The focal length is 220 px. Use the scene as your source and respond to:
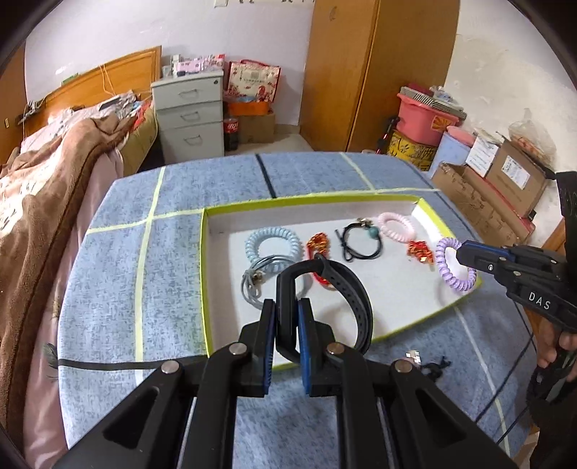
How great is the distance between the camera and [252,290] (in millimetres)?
182

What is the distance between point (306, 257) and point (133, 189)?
0.268 meters

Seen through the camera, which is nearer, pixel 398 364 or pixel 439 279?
pixel 398 364

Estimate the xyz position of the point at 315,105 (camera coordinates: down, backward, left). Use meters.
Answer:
(-0.948, -1.241, -0.201)

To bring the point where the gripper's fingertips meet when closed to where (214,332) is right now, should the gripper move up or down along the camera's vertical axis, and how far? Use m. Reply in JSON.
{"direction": "down", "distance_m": 0.027}

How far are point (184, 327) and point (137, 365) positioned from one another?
0.176 ft

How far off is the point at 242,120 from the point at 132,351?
59.98 inches

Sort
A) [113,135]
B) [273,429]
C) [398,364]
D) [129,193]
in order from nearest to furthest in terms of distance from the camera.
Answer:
1. [398,364]
2. [273,429]
3. [129,193]
4. [113,135]

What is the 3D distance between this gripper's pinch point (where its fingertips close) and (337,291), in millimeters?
78

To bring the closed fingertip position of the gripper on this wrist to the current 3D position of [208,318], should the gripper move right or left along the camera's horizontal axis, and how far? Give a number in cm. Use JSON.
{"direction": "left", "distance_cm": 5.3}

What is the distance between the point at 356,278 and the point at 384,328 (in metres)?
0.078

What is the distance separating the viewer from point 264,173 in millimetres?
306

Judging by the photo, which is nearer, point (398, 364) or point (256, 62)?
point (398, 364)

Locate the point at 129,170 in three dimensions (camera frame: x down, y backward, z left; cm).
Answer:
(-32.2, -71.5, 64.8)

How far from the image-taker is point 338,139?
109.0 centimetres

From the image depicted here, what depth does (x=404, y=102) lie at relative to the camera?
2.583 feet

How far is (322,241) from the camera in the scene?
22.1cm

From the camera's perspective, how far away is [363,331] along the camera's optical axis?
119mm

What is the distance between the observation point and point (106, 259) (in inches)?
7.26

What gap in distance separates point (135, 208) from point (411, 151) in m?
1.119

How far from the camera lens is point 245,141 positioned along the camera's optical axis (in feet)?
4.757

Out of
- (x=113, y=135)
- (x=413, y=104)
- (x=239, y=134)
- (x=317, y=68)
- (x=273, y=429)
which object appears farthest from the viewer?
(x=239, y=134)

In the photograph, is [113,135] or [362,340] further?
[113,135]

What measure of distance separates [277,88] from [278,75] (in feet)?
0.665

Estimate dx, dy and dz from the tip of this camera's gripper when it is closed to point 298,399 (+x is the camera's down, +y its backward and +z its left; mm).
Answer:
(73, -1, -10)

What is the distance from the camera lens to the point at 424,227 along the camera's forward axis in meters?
0.265

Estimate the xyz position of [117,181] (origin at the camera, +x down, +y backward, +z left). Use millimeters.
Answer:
(-110, -276, 277)
